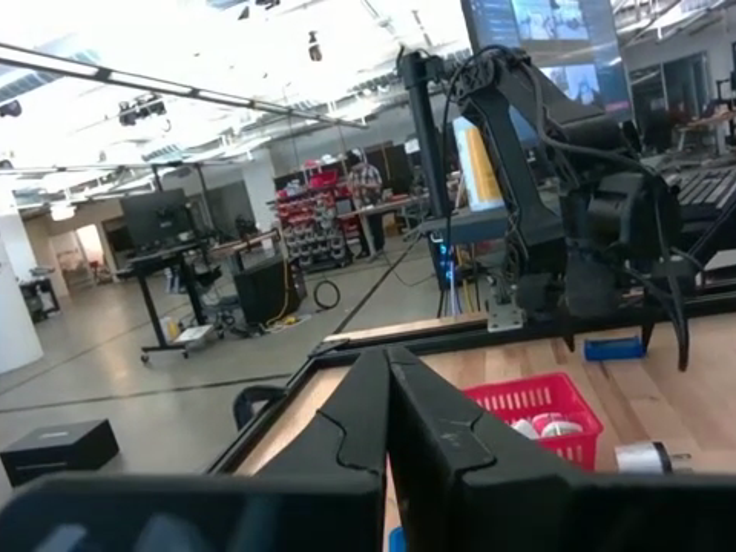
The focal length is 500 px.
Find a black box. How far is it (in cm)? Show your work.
Pixel: (68, 446)
Endpoints: (3, 462), (115, 439)
Size in the image = √((115 − 3)² + (462 − 439)²) = 114 px
Actual size ≈ 61.5 cm
Depth = focal length × actual size / size in the image = 500 × 61.5 / 114 = 269.7 cm
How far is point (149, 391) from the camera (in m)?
3.58
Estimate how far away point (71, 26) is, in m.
3.60
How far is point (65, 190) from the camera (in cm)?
537.2
